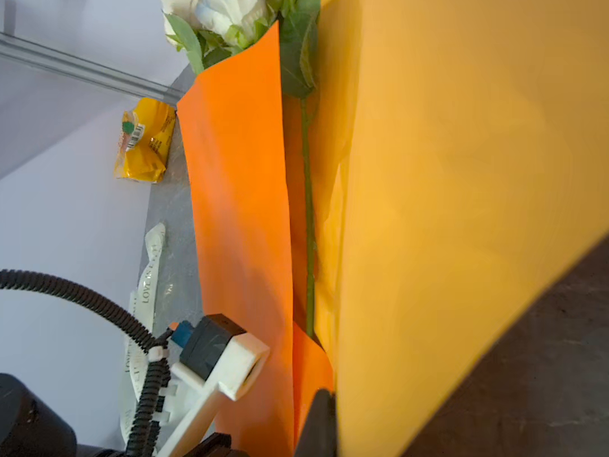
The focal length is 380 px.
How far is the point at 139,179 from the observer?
0.69 metres

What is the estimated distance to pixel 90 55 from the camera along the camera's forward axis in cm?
74.3

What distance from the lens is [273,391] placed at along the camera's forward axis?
28.6 centimetres

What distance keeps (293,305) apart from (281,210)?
0.07 m

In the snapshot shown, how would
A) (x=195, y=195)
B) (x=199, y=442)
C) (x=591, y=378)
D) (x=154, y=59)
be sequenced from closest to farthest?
(x=591, y=378) → (x=199, y=442) → (x=195, y=195) → (x=154, y=59)

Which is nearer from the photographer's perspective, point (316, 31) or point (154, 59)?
point (316, 31)

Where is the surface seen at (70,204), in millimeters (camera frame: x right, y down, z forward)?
(-439, -46, 758)

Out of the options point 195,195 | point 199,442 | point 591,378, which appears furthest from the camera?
point 195,195

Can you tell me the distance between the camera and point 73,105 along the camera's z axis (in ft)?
2.53

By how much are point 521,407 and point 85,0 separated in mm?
728

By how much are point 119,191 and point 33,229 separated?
0.497ft

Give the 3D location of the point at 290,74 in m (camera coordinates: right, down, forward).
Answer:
(-0.010, -0.121, 0.310)

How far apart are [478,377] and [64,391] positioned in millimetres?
778

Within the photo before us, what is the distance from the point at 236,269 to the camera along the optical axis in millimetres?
333

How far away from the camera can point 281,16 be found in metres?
0.33

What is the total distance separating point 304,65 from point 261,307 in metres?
0.19

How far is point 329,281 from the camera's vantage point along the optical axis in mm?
268

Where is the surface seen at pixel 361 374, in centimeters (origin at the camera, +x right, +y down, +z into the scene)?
(1.3, 2.9, 8.5)

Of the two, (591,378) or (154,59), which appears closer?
(591,378)

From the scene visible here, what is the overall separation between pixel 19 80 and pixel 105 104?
14.0 centimetres

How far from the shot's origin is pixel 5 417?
21.9 cm

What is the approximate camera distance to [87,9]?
0.61 meters

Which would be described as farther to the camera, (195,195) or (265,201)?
(195,195)
